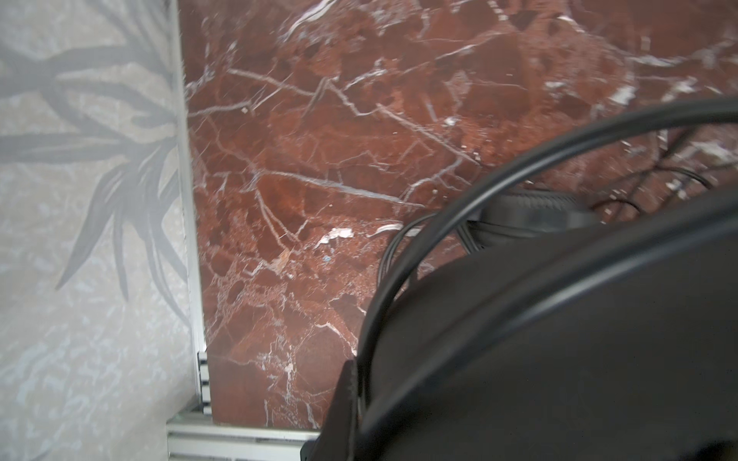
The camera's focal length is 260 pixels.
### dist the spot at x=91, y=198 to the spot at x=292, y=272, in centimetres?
26.8 centimetres

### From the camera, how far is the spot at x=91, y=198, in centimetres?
33.0 centimetres

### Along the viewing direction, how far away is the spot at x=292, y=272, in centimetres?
35.0 centimetres

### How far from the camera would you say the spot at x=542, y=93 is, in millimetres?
287 millimetres

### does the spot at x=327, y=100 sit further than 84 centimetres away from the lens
Nope

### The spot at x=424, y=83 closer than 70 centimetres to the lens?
Yep

